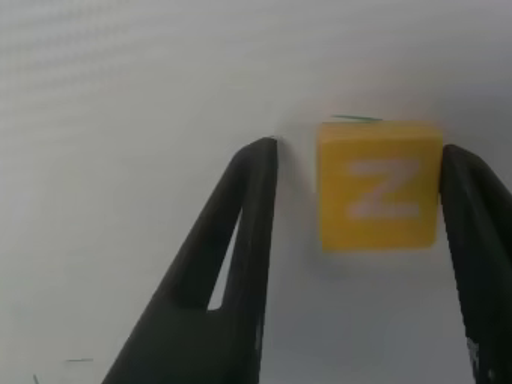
depth reading for the block = 5.2 in
the block breadth = 1.3 in
